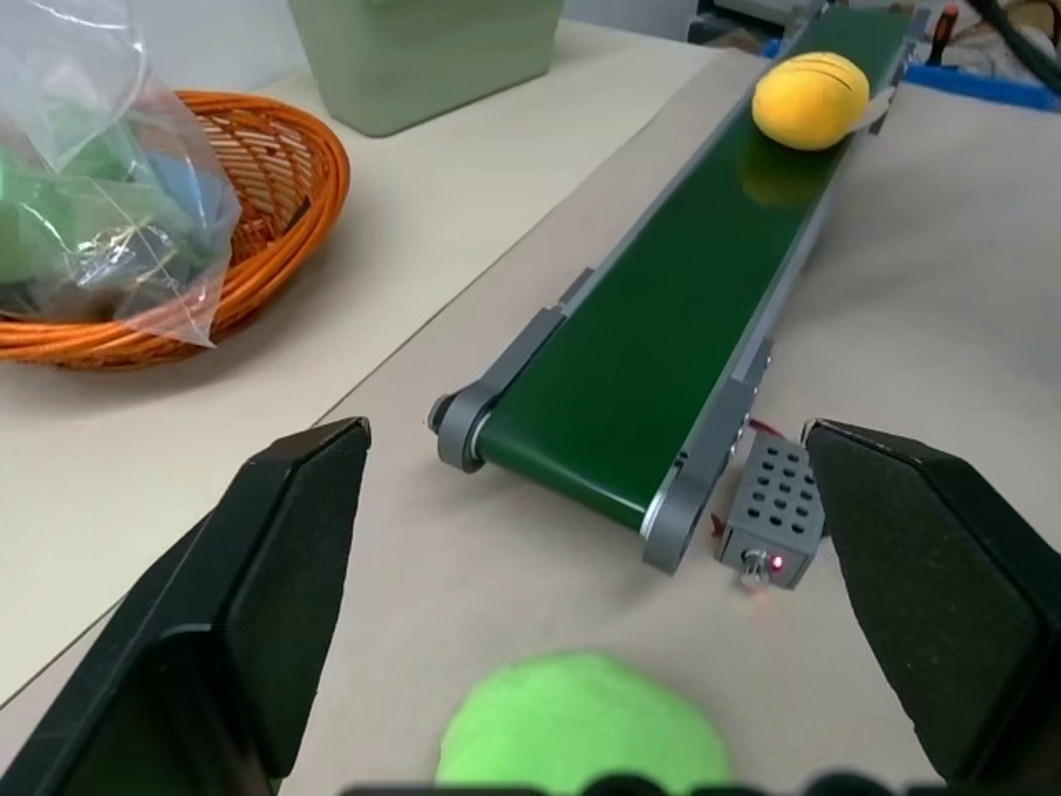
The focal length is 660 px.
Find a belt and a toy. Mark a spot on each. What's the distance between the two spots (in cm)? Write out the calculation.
Belt: at (662, 350), depth ≈ 30.4 cm
Toy: at (811, 97), depth ≈ 42.2 cm
Gap across the image ≈ 21.3 cm
Depth gap = 42.2 - 30.4 = 11.8 cm
Straight-line distance = √(gap across the image² + depth gap²) = √(21.3² + 11.8²) = 24.4 cm
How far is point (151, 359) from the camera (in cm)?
36.8
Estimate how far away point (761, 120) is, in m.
0.443
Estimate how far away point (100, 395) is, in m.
0.371
